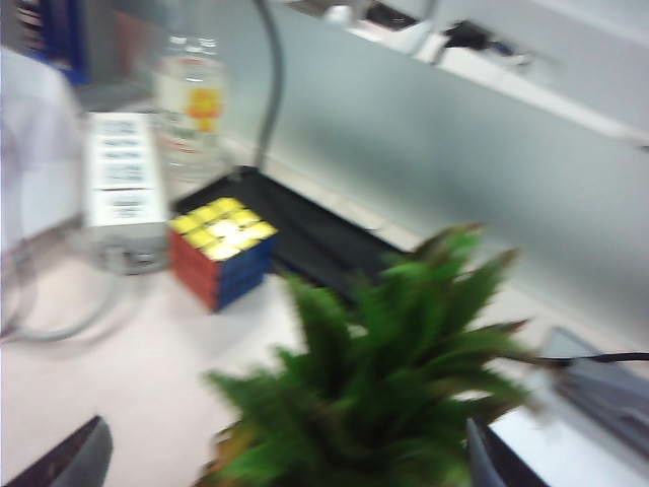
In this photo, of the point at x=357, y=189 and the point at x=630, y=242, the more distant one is the point at x=357, y=189.
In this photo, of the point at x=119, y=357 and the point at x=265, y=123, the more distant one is the point at x=265, y=123.
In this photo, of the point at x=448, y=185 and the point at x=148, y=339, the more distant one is the point at x=448, y=185.
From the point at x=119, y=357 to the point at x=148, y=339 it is 2 centimetres.
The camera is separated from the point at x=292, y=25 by 46 centimetres.
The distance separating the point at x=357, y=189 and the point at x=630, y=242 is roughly 26 centimetres.
